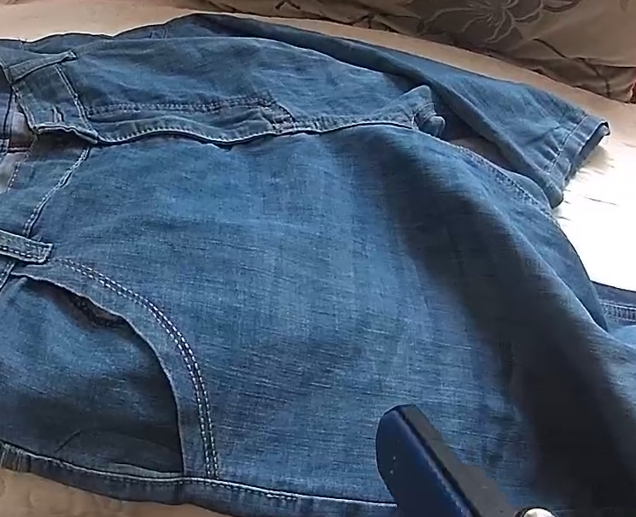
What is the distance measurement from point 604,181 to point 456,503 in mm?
467

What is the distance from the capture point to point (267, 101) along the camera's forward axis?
1.152 ft

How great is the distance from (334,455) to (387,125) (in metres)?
0.21

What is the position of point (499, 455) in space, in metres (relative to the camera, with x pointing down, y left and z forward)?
(0.095, -0.097, 0.242)

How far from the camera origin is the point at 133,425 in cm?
20.3

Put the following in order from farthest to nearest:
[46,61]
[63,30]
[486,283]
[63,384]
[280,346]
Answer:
[63,30] > [46,61] > [486,283] > [280,346] > [63,384]

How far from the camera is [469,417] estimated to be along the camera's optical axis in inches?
9.78

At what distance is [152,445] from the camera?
0.677 ft

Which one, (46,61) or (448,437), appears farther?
(46,61)

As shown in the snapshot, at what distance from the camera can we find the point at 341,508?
0.21 metres

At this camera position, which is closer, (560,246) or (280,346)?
(280,346)

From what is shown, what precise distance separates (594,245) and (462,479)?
0.36 m

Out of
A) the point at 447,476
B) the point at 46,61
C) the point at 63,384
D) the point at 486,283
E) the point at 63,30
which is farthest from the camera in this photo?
the point at 63,30

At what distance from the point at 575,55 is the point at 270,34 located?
43.7 centimetres

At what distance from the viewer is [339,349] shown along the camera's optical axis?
24.7cm

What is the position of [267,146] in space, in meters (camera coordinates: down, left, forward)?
(-0.071, 0.031, 0.331)

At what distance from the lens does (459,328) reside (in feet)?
0.91

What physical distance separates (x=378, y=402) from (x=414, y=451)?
146 mm

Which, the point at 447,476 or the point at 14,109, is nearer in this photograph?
the point at 447,476

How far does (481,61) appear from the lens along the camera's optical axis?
59.2cm

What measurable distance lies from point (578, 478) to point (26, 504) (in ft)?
0.92

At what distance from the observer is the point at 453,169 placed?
0.995ft

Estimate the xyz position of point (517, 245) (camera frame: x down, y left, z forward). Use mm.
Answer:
(-7, -108, 267)
